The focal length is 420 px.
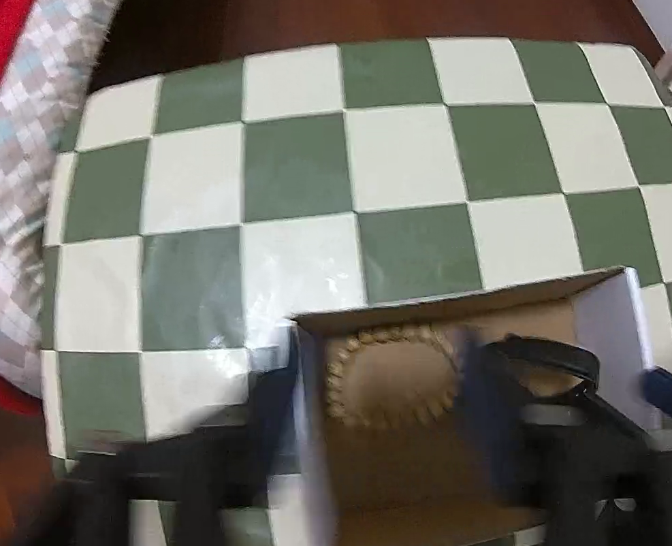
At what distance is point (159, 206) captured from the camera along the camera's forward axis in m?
0.277

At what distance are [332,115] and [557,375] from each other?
23.8cm

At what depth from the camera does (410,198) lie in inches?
10.62

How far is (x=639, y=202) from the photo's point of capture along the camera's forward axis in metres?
0.261

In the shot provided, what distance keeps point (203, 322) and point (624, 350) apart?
25.2 centimetres

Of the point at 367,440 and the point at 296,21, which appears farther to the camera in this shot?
the point at 296,21

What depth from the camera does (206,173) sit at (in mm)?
281

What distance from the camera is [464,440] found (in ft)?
0.765

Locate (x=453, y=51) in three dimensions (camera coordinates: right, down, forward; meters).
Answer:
(0.094, -0.180, 0.298)

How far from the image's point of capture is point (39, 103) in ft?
1.024

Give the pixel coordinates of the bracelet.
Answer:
[388, 378]

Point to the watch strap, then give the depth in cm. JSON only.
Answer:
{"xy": [548, 361], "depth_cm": 19.4}

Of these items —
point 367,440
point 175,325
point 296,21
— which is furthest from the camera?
point 296,21

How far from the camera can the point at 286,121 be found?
287 millimetres

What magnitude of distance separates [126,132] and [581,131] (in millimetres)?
366

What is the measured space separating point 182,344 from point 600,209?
1.011ft

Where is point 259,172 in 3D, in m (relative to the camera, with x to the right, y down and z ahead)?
(-0.054, -0.068, 0.279)

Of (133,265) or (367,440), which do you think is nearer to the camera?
(367,440)

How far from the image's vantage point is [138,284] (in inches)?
10.43
